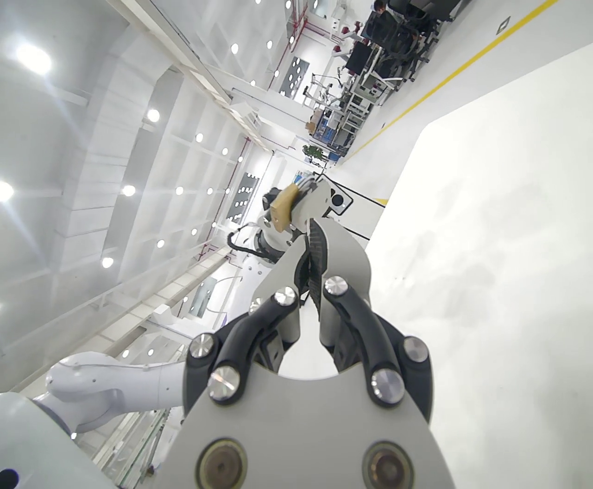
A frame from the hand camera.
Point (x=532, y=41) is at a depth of 1.20 metres.
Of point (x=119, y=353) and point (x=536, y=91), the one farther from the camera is point (x=119, y=353).
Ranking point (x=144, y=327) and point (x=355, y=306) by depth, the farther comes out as point (x=144, y=327).
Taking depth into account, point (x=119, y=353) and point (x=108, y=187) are 3.18 metres apart.
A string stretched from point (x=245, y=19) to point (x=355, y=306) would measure 5.65 metres.
